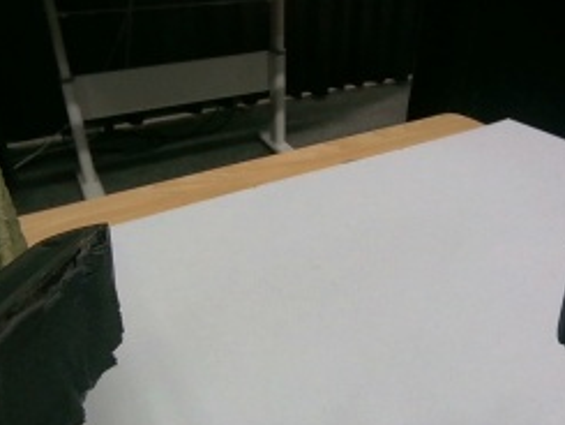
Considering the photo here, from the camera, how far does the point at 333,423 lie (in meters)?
0.284

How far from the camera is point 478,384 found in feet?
1.016

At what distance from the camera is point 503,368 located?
32.1cm

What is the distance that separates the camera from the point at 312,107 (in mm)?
2548

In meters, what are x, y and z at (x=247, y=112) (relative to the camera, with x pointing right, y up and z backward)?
(-0.167, 0.485, -2.463)

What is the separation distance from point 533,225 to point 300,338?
26.9 centimetres

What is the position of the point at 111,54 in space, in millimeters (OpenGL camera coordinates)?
(-664, 614, -1987)

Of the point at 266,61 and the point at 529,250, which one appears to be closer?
the point at 529,250

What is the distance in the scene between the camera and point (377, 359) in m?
0.326

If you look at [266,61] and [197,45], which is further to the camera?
[197,45]

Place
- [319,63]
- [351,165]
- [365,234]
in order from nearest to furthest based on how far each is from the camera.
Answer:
1. [365,234]
2. [351,165]
3. [319,63]

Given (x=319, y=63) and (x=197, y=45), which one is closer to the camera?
(x=197, y=45)

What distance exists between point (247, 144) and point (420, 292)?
180.7 centimetres

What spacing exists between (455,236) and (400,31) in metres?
2.518

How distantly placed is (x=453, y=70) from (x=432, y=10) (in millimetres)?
191

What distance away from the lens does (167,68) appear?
70.23 inches

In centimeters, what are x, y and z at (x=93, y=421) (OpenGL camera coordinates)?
(-10.9, -12.1, -28.6)

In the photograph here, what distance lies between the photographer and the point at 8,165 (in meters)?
1.571

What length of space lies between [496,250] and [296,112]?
83.54 inches

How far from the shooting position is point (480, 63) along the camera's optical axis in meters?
1.539

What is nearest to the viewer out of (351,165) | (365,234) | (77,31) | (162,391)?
(162,391)

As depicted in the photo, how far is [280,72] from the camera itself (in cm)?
191.1

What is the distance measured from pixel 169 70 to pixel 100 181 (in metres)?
0.482
